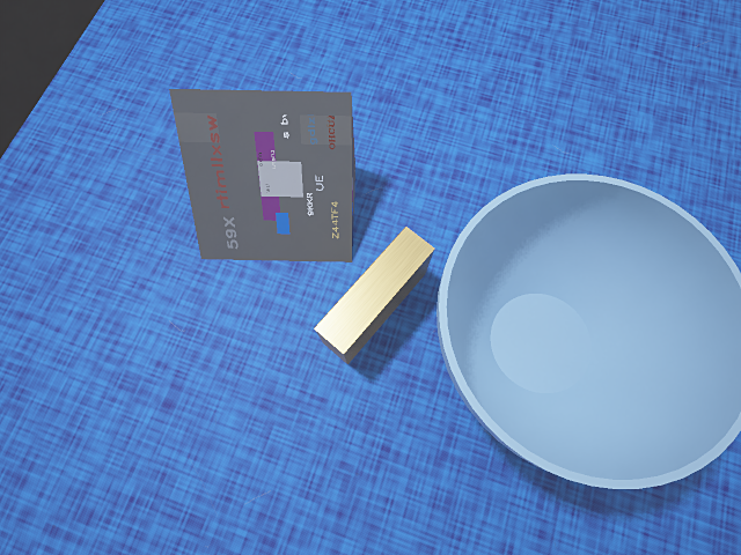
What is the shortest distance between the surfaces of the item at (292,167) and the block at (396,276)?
2.1 centimeters
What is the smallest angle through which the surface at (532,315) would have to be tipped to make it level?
0°
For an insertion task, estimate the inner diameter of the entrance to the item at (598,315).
13.9 centimeters
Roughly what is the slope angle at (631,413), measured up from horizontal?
56°
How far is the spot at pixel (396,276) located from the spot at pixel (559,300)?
11.3 centimeters
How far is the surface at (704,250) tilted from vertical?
3°
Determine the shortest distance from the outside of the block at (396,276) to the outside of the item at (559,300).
1.4 centimeters
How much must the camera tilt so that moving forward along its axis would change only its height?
17°
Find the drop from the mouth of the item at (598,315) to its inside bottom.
7.4 centimeters
